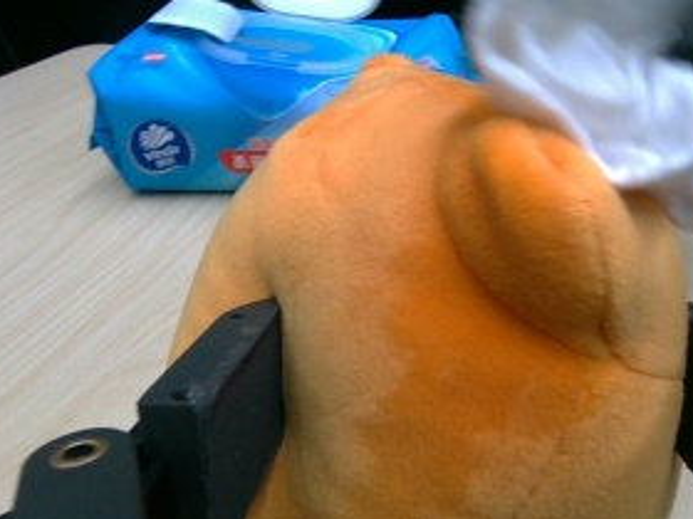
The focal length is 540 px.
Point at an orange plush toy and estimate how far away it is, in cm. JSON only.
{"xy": [469, 273], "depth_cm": 7.3}
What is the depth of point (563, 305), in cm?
6.8
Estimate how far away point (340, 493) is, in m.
0.08
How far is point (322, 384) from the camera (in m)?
0.08
